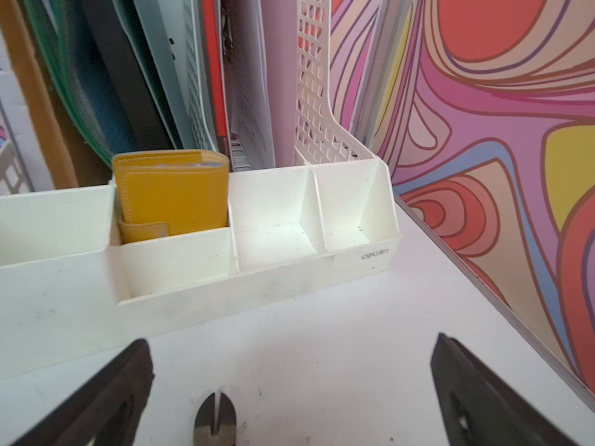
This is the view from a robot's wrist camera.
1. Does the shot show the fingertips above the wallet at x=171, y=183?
No.
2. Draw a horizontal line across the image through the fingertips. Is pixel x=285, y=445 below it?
Yes.
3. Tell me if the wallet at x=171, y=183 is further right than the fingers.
No
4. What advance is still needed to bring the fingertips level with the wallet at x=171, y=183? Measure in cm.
Around 12.4 cm forward.
